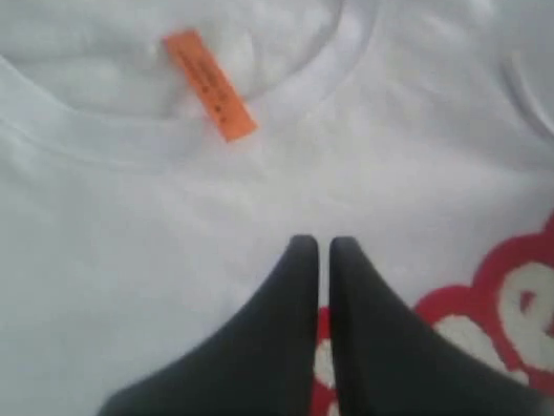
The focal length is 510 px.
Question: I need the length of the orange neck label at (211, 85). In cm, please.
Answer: 5.1

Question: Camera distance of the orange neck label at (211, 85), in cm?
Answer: 19.7

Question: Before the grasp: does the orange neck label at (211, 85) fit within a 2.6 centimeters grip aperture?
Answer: Yep

